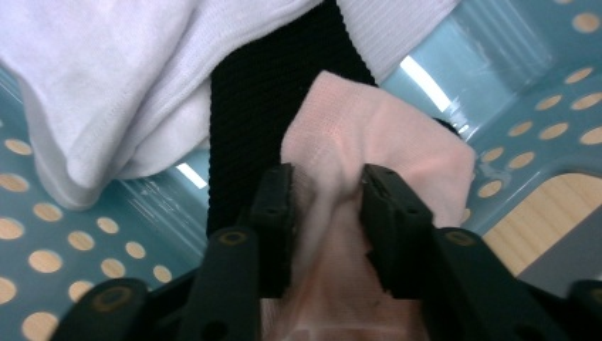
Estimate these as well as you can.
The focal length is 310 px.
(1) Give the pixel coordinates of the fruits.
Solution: I can't spot any fruits.
